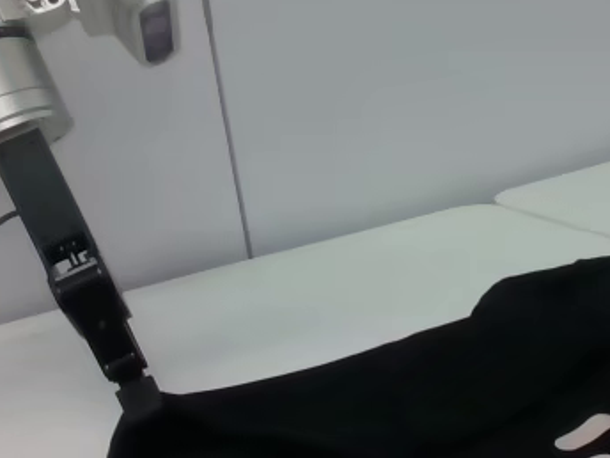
The surface at <389, 55> and the surface at <179, 371> sit about 0.35 m from each other.
Looking through the camera, the surface at <135, 451> is about 0.51 m away.
The camera is separated from the surface at <389, 55> by 0.86 m.
Comparing how far the surface at <284, 252> and the surface at <458, 348> are from the camera, the nearer is the surface at <458, 348>.
